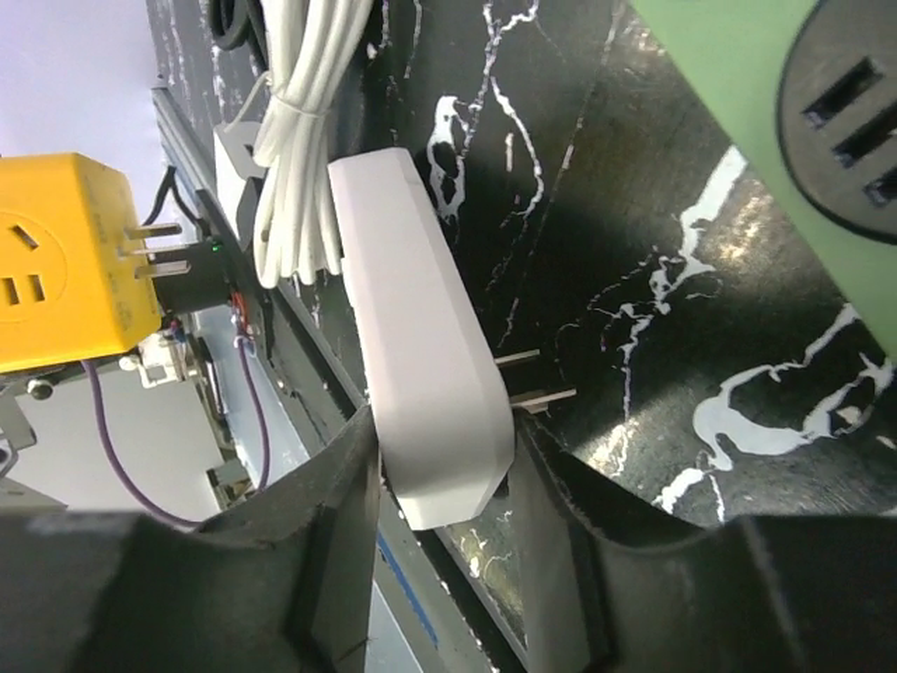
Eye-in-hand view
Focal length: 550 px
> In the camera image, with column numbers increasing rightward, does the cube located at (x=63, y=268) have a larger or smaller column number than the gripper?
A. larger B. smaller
B. smaller
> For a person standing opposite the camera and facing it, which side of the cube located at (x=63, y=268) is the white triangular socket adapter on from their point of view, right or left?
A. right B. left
B. left
